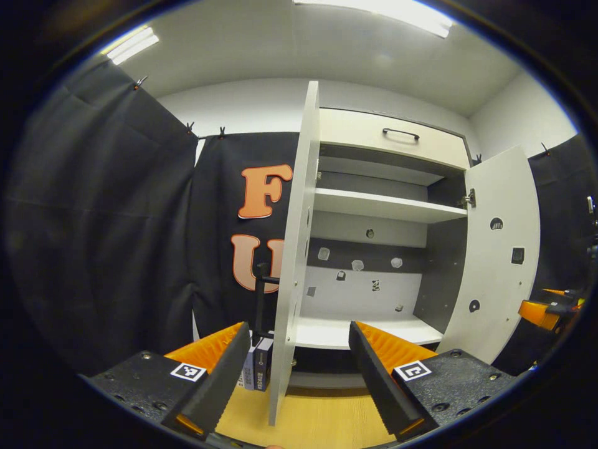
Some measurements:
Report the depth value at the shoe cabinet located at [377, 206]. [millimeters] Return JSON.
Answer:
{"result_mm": 461}
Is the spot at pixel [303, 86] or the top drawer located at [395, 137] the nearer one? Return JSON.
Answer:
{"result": "top drawer located at [395, 137]"}
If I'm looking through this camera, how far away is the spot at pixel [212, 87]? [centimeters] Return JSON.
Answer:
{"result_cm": 119.5}
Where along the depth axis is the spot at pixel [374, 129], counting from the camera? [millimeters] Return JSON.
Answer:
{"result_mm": 442}
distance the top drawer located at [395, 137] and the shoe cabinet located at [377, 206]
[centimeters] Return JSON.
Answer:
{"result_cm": 21.8}
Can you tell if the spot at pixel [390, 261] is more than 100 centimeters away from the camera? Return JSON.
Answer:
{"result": false}
